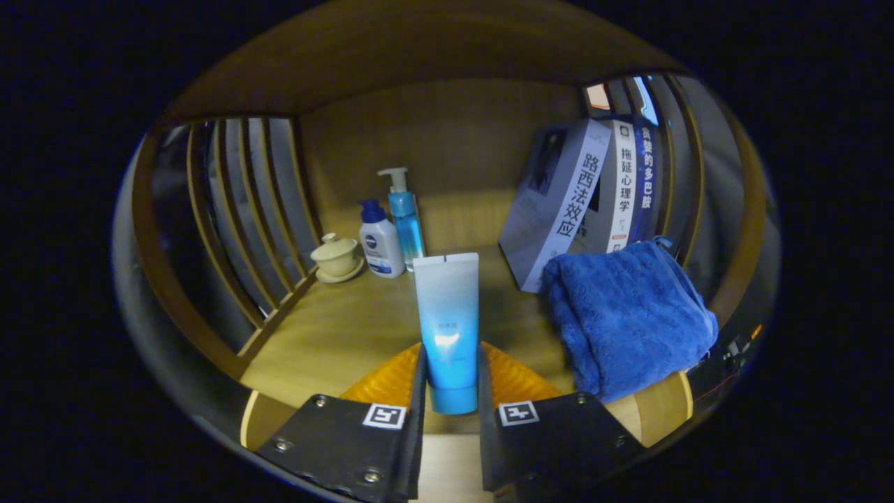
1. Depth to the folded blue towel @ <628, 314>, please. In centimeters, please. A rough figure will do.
approx. 14 cm
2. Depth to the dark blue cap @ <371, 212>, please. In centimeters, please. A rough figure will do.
approx. 29 cm
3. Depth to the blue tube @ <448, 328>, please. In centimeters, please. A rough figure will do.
approx. 12 cm
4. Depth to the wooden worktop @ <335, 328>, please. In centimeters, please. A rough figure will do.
approx. 25 cm
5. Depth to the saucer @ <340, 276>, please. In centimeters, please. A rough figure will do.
approx. 34 cm
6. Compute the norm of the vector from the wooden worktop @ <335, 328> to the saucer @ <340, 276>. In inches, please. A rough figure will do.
approx. 5 in
